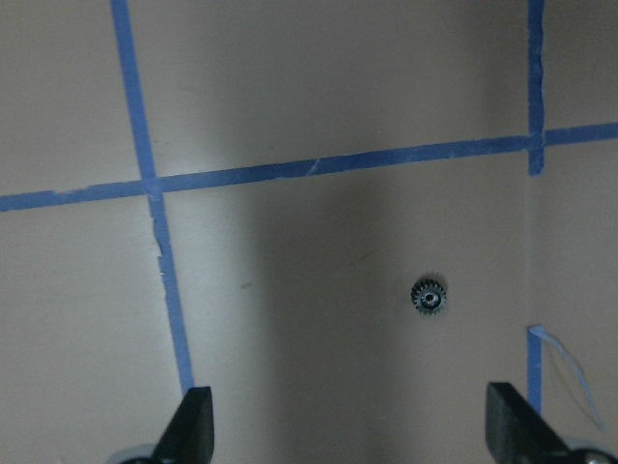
How far must the fingertips go to be at the small black toothed bearing gear (cm)? A rough figure will do. Answer in a sentence. That's about 16 centimetres.
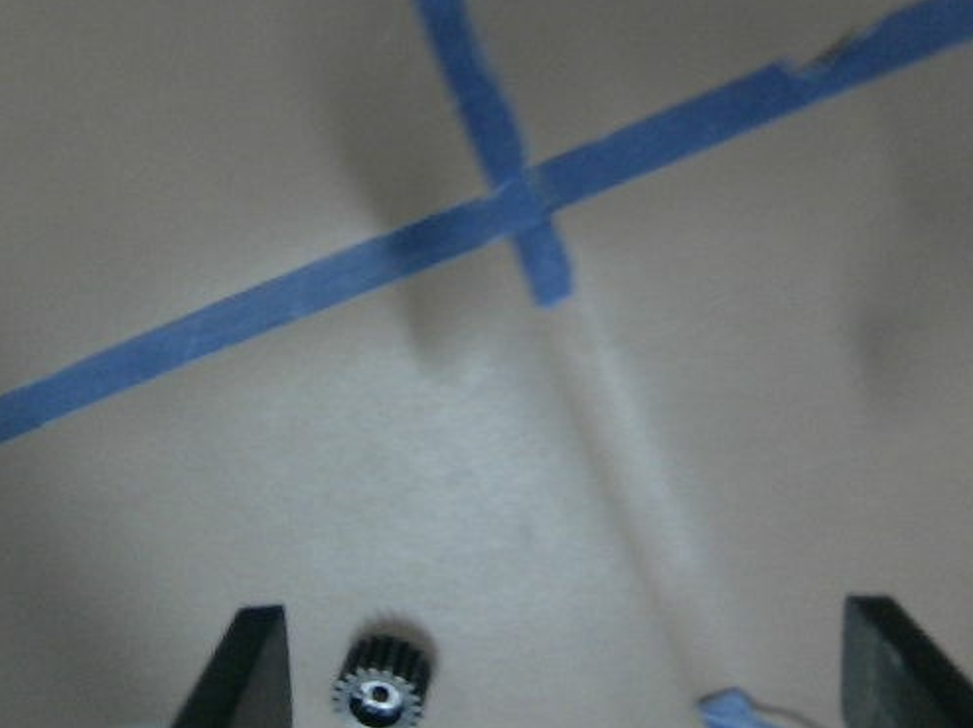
How far must the fingertips go to be at the small black toothed bearing gear (cm)? A rough figure will do. Answer in a sentence. That's about 7 centimetres.
